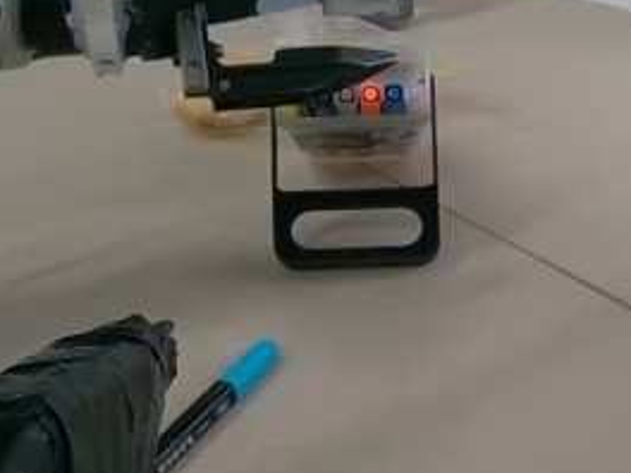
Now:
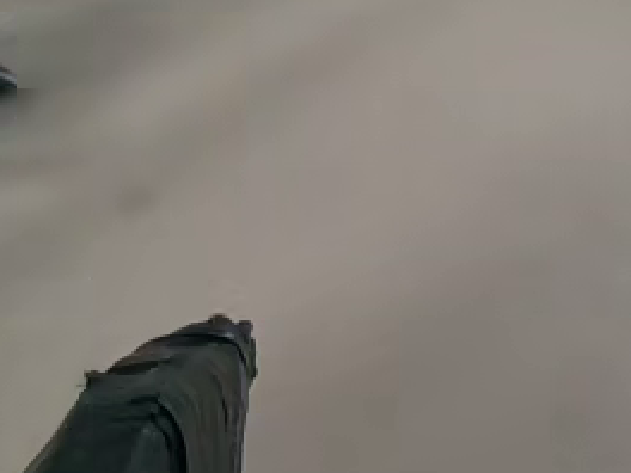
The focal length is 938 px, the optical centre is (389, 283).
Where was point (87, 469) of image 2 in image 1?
on the gripper
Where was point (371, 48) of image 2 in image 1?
[462, 421]
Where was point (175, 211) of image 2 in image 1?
out of view
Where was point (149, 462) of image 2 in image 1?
on the gripper
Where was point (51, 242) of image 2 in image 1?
out of view
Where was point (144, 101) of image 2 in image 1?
[252, 439]
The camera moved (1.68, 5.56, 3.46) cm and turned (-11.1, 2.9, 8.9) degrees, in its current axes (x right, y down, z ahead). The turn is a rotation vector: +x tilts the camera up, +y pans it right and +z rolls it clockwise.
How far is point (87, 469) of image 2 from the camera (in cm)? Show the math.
In image 1: it moves with the camera, so can't triangulate
Depth: about 6.6 cm
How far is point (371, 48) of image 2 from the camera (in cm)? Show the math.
In image 1: (462, 421)
Lens distortion: small
Corrected for the turn = (462, 421) rotated by (11.1, -2.9, -8.9) degrees = (420, 230)
Parallax in y = 230 - 48 = 182 px
Pixels from centre = 230 - 283 = -53 px
Depth = (focal length * move down - pixels from centre * move ahead) / parallax = (938 * 5.56 - (-53) * 3.46) / 182 = (5215.28 - (-183.38)) / 182 = 5398.66 / 182 = 29.7 cm
